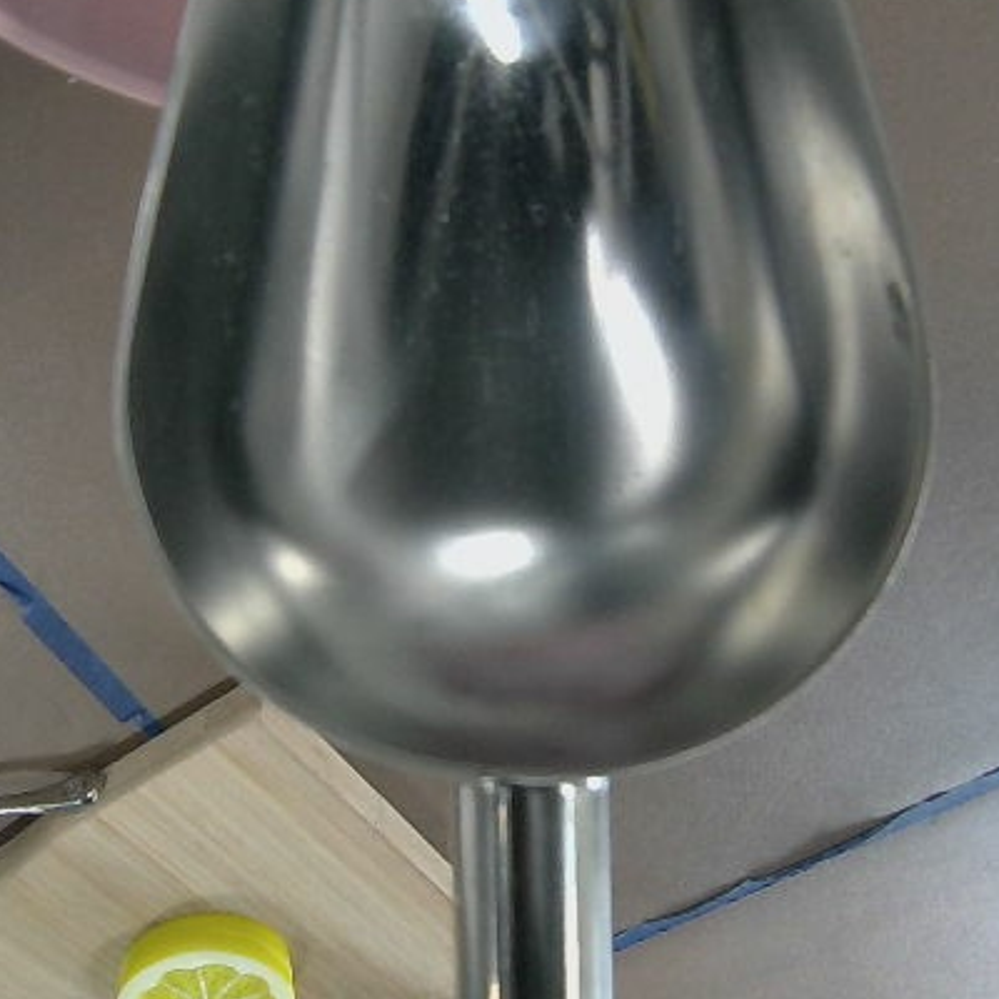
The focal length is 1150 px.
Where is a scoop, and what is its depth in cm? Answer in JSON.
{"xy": [523, 378], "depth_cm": 9.4}
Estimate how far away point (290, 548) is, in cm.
10.2
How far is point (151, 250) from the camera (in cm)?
11.1
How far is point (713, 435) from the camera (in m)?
0.10
